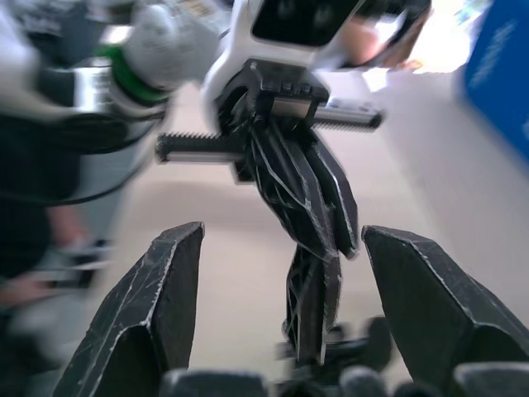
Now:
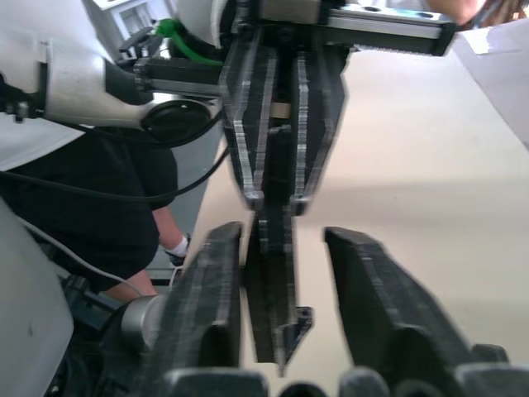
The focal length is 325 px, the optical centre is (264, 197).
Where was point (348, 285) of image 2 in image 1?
on the gripper
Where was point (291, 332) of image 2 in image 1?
moved
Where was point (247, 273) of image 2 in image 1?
moved
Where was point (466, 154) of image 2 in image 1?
[363, 173]
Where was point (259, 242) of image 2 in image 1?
moved
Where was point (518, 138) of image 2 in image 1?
[400, 165]
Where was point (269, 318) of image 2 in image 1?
moved
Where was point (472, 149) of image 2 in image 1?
[368, 170]
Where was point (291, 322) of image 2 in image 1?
moved
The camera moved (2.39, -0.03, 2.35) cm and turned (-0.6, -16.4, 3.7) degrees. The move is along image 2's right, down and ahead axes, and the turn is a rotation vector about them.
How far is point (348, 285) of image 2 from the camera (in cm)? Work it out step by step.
Match in image 1: it moves with the camera, so can't triangulate
Depth by eye ≈ 8.1 cm
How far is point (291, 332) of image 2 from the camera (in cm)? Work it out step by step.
Match in image 1: it moved, so can't triangulate
Depth by eye ≈ 9.7 cm
